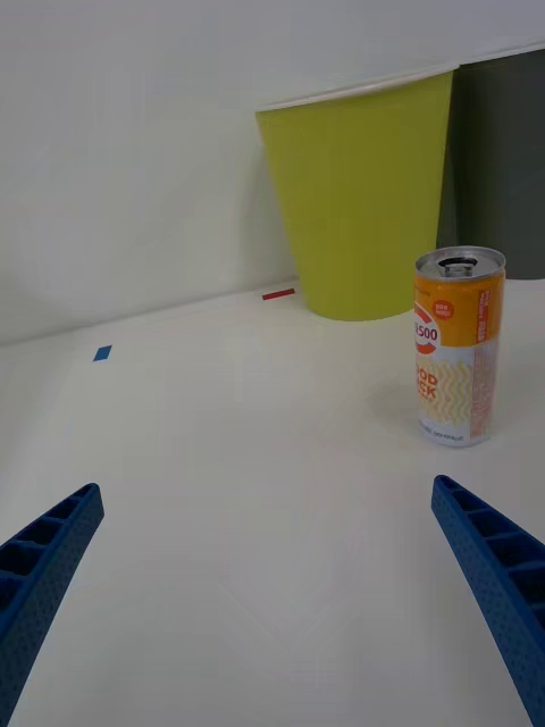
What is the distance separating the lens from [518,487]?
0.905ft

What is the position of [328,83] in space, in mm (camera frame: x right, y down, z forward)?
(70, -343, 538)

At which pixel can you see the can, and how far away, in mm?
(458, 347), 273 mm

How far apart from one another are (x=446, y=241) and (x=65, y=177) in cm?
50.7

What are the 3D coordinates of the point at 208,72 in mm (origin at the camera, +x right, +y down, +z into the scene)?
(-74, -345, 520)

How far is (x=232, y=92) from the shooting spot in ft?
1.749

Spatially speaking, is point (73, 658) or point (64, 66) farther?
point (64, 66)

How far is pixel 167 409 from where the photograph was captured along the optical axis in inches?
17.05

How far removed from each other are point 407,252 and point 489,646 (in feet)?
1.199

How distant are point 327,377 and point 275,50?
393 millimetres

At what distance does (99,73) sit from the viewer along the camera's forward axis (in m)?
0.508

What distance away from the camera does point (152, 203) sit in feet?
1.921

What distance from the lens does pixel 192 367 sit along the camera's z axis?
493 mm

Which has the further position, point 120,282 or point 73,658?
point 120,282

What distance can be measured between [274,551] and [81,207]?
508 mm

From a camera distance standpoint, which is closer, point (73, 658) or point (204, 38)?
point (73, 658)

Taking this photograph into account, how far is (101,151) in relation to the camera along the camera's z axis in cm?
54.9

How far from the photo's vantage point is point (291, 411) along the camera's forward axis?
1.289 ft
